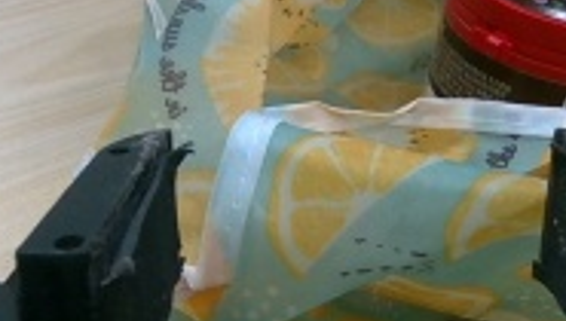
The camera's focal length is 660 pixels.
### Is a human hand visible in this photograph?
No, there is no human hand in view.

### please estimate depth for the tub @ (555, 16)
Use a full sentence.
The tub @ (555, 16) has a depth from the camera of 15.3 cm.

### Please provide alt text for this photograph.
A fabric-like item with a citrus print lies between two black gripper fingers on a pale wooden surface, with a container behind it.

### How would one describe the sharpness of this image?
The image is rather soft and slightly blurry, with little fine detail.

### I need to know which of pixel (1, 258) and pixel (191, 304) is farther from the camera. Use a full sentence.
Given pixel (1, 258) and pixel (191, 304), the farther one from the lens is pixel (1, 258).

